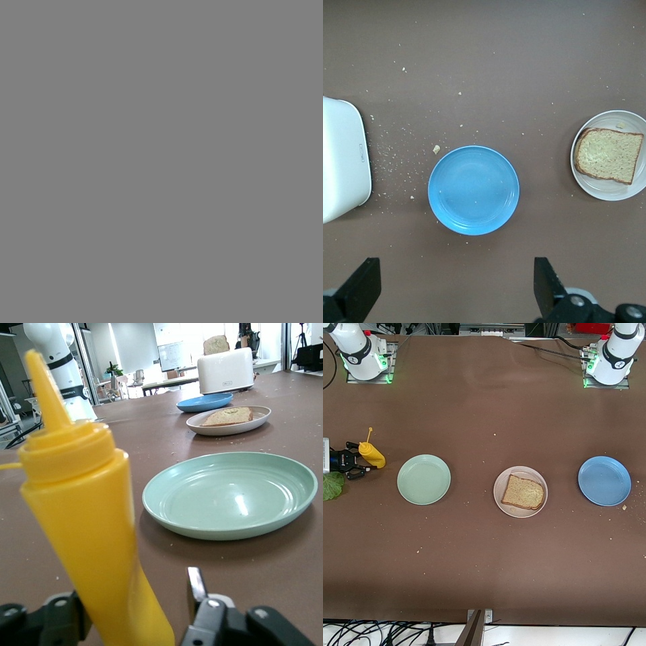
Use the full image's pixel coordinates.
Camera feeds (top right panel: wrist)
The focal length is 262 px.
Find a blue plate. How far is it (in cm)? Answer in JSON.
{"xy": [474, 189], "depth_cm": 58.5}
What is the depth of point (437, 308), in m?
0.619
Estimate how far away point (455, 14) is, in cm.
54.8
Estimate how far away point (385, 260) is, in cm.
60.4
